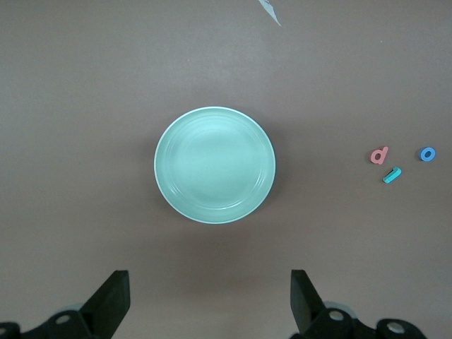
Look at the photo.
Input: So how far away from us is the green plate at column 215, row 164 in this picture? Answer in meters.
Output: Roughly 0.465 meters from the viewpoint.
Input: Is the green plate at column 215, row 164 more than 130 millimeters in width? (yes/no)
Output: yes
